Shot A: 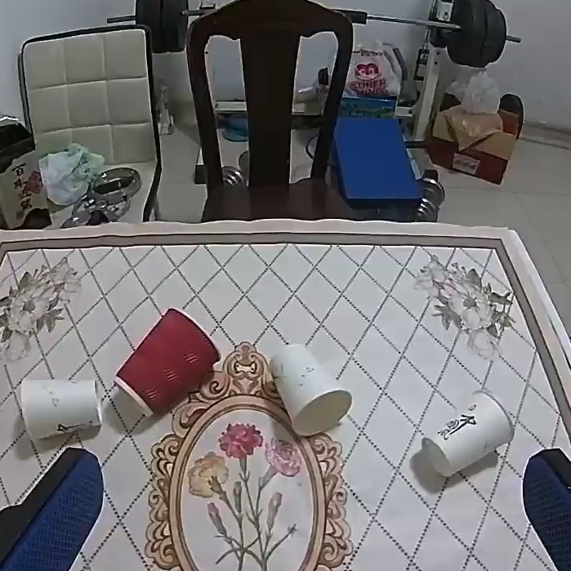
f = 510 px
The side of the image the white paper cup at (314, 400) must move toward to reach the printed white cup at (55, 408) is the left.
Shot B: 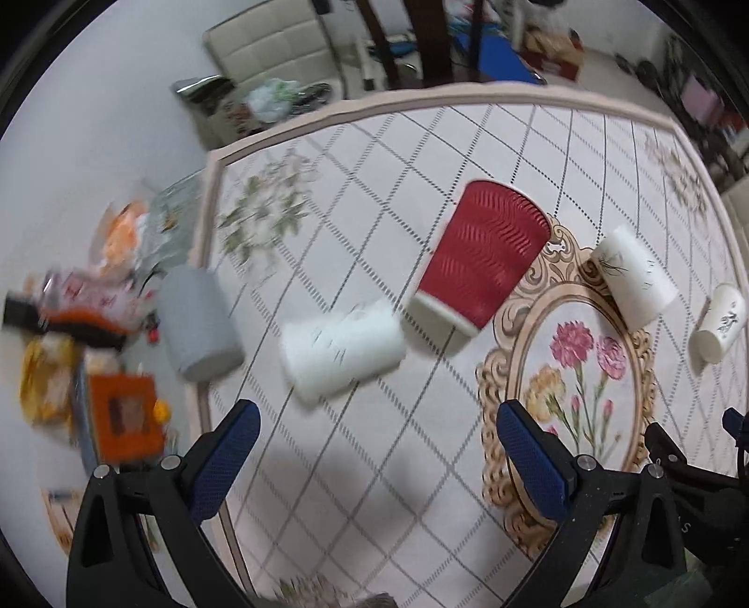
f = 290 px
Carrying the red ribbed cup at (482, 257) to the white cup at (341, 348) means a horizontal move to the left in the frame.
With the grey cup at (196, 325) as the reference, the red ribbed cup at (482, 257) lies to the right in the picture.
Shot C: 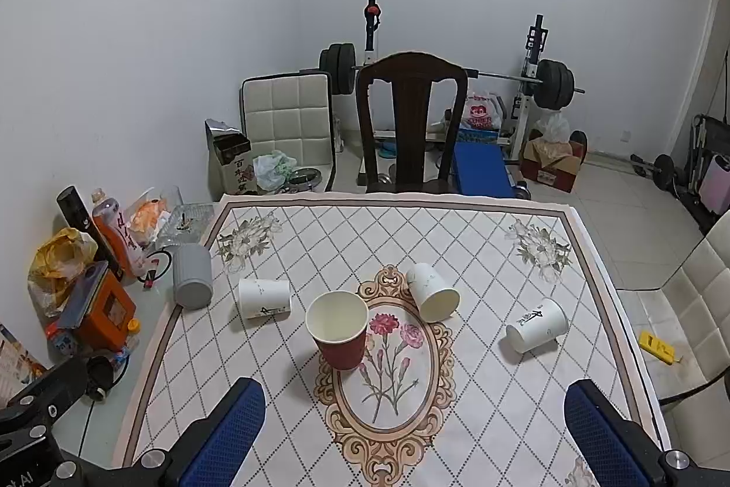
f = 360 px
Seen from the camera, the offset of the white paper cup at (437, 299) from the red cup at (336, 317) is 15.0cm to the right, 2.3cm up and 7.2cm forward.
